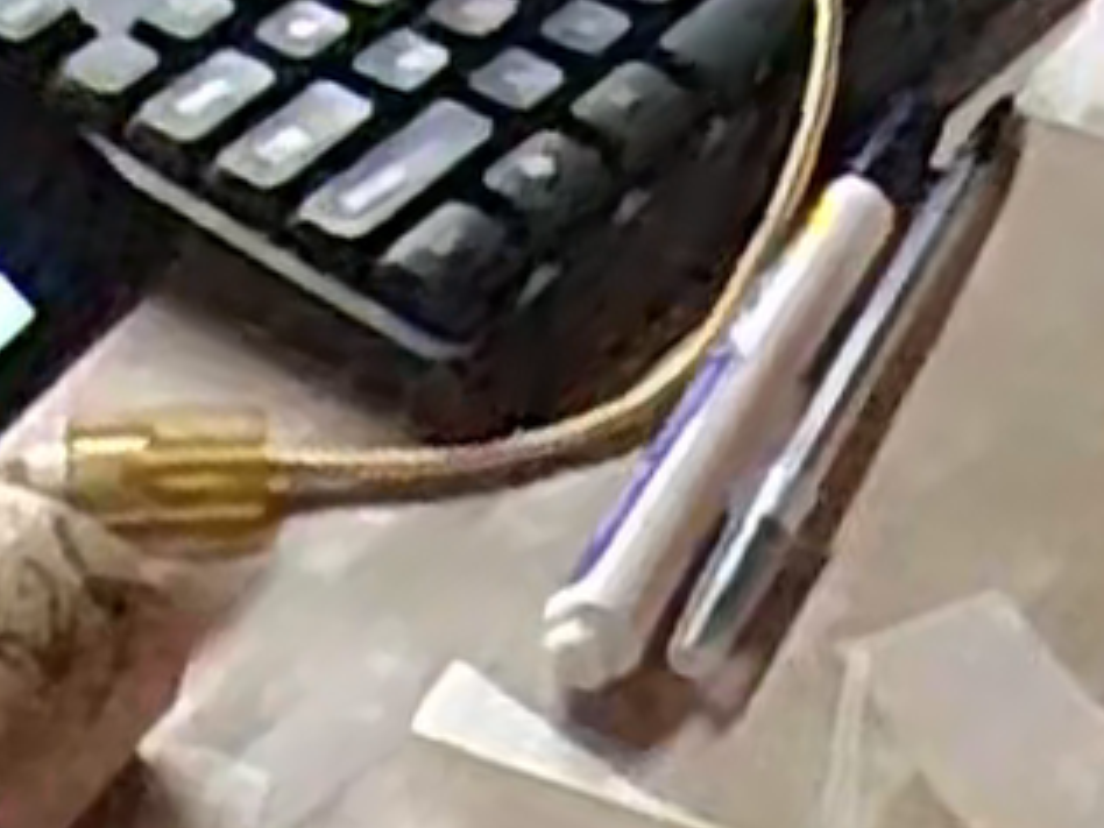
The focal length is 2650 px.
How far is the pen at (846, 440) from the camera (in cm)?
43.4
